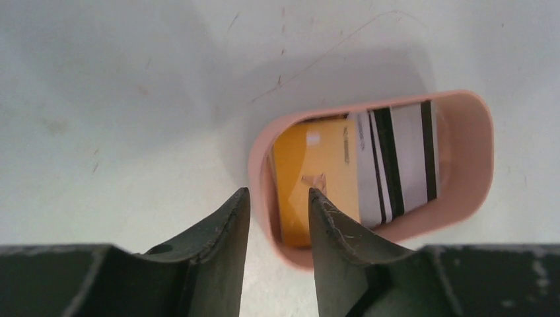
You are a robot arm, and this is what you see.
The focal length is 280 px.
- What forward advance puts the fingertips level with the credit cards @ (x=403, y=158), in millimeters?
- 68 mm.
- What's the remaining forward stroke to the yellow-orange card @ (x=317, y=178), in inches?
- 1 in.
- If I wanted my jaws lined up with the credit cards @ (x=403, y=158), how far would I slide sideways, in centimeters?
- 10 cm to the right.
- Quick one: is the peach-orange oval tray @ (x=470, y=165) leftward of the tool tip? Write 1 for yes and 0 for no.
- 0
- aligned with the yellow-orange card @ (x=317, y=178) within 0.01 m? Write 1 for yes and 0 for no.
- 0
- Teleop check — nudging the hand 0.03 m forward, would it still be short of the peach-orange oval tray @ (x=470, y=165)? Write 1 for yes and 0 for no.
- 1
